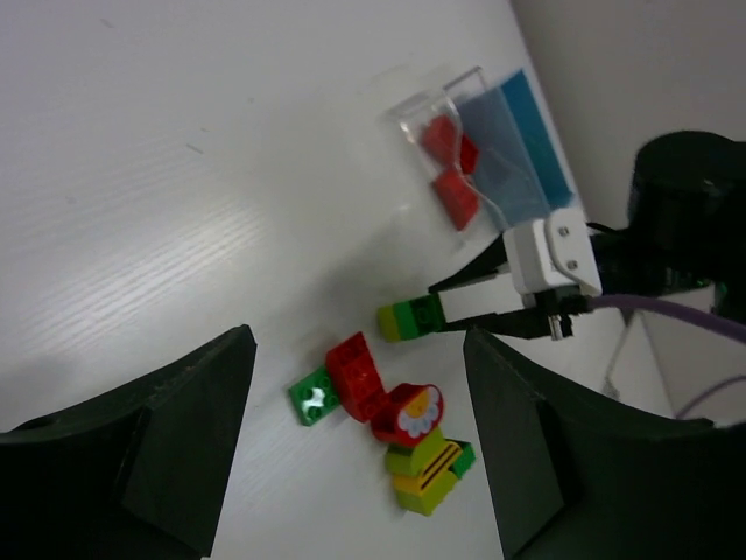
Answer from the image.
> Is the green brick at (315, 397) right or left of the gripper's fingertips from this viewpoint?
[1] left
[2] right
1
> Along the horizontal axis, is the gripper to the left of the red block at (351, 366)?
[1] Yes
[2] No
2
